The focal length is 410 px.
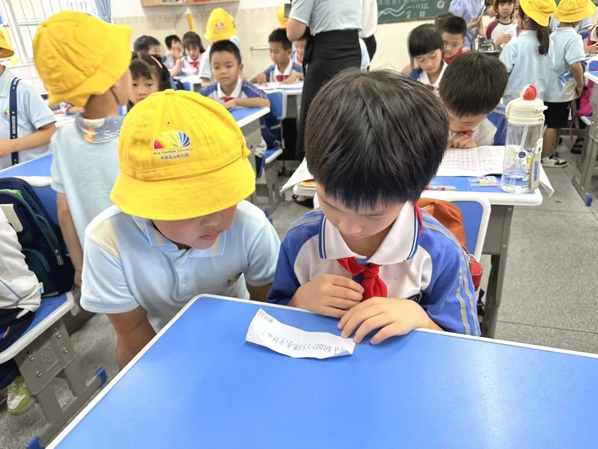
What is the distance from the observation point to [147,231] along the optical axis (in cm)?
82

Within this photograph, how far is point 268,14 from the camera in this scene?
588 centimetres

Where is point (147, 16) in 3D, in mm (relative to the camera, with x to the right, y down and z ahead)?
(-2292, -3128, 6189)

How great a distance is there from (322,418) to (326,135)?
15.3 inches

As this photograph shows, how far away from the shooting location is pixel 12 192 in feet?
4.04

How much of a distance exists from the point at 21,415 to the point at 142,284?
1041 mm

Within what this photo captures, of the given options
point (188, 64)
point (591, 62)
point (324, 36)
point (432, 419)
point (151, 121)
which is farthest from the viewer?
point (188, 64)

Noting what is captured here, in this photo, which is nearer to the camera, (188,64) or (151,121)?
(151,121)

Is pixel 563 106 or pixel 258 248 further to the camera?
pixel 563 106

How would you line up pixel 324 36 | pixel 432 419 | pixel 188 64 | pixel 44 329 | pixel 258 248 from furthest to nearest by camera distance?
pixel 188 64
pixel 324 36
pixel 44 329
pixel 258 248
pixel 432 419

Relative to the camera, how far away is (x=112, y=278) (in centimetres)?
85

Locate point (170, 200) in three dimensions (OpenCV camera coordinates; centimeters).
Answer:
(-22, -4, 69)

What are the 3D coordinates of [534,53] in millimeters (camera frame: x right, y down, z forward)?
(1689, -1229, 2940)

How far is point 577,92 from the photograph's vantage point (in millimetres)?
3352

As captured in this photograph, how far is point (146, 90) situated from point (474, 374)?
2.32 metres

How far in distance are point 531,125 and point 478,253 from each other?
0.49 meters

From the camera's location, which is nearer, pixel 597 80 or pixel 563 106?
pixel 597 80

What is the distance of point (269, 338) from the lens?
0.66 meters

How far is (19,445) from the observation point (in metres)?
1.37

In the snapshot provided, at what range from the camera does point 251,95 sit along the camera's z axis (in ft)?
9.55

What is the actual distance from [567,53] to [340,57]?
199cm

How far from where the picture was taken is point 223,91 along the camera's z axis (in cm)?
302

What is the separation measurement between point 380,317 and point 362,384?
0.12 m
